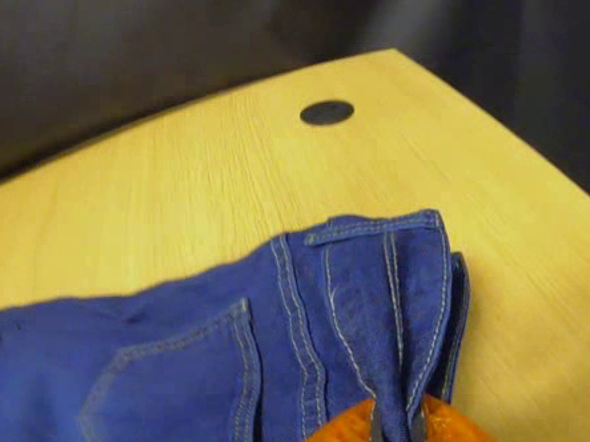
depth reading for the surface at (513, 281): 0.219m
the surface at (481, 338) z distance from camera: 0.197m
lens-to-surface at (268, 172) distance: 0.360m
depth at the surface at (97, 322): 0.247m
